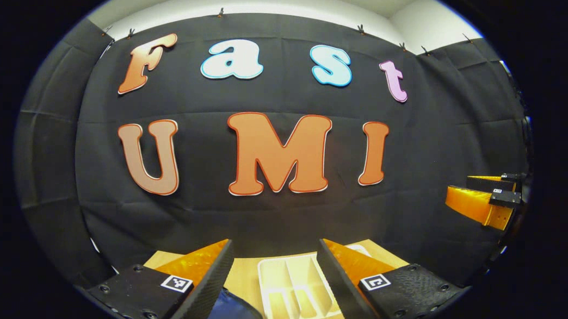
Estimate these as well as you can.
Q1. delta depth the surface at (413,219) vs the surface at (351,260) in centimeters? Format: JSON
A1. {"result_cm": 72.8}

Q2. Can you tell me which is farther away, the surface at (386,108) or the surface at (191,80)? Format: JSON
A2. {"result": "surface at (386,108)"}

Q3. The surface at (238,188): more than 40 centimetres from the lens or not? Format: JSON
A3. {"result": true}

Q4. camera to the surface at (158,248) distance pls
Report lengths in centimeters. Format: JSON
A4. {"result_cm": 60.0}

